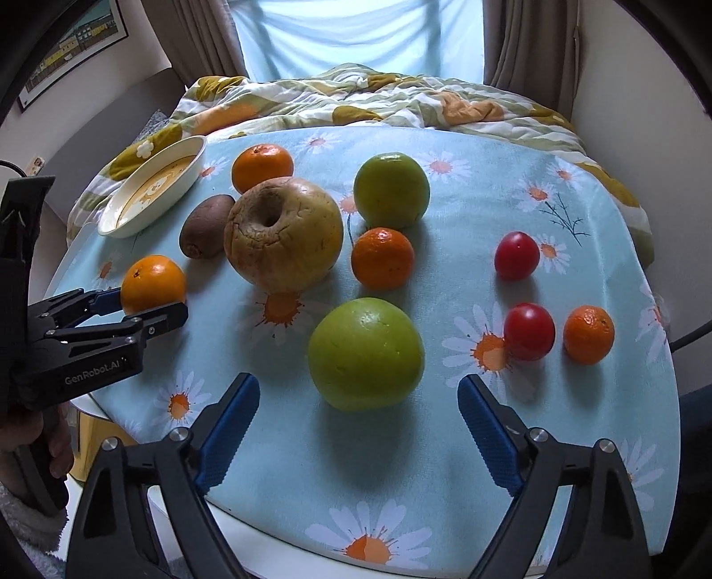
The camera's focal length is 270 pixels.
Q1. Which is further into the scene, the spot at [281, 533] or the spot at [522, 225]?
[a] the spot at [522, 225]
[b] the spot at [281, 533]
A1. a

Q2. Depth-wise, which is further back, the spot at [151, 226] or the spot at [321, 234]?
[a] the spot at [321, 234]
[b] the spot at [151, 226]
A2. b

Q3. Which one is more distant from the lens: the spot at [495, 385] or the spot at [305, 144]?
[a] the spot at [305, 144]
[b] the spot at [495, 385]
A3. a

